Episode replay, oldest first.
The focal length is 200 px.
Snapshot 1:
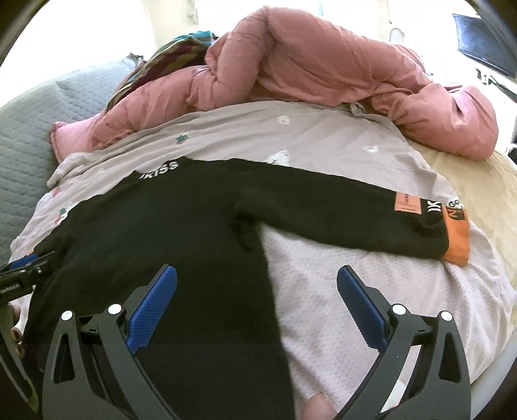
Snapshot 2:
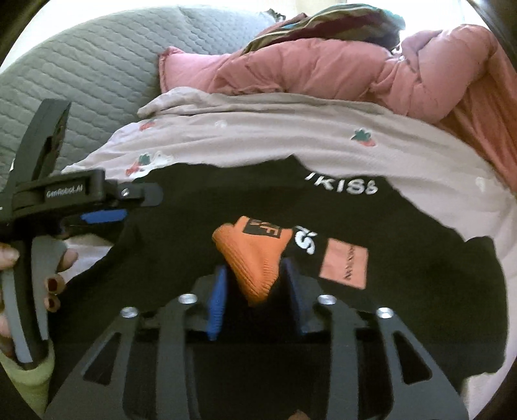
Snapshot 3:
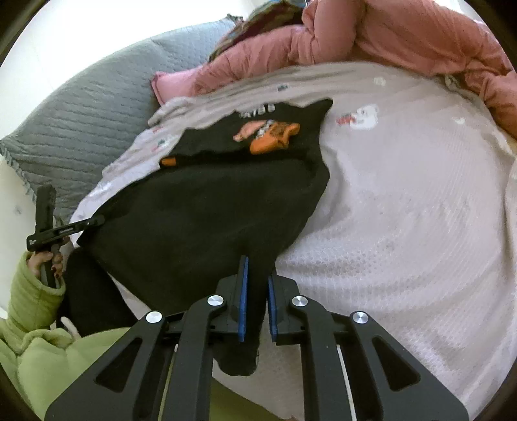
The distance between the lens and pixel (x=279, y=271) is 6.4 inches.
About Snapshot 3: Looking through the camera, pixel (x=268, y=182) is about 9.3 inches away.
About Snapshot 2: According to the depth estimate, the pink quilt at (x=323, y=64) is 13.6 inches from the camera.
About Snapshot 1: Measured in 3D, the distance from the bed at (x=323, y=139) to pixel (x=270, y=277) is 12.8 inches.
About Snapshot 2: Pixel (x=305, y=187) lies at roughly 9.0 inches from the camera.
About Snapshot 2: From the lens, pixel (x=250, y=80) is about 16.5 inches away.
